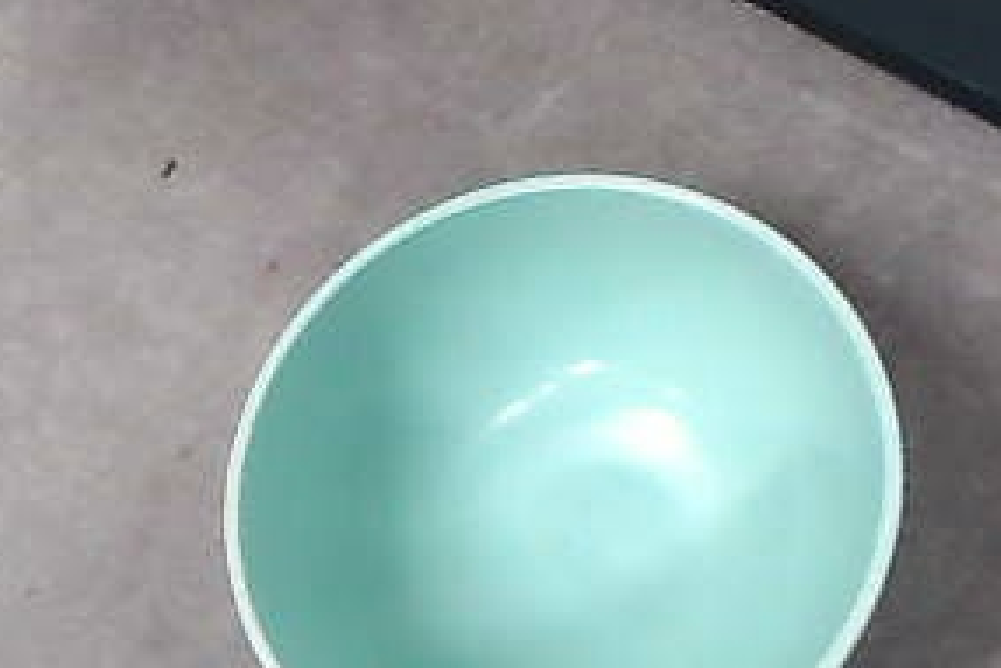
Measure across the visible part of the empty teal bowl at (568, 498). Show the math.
Actual size ≈ 12.4 cm
Edges: (225, 500), (904, 500)
Size in pixels = 904 - 225 = 679 px
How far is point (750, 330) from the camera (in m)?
0.304
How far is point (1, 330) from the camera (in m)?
0.403
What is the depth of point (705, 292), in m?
0.306
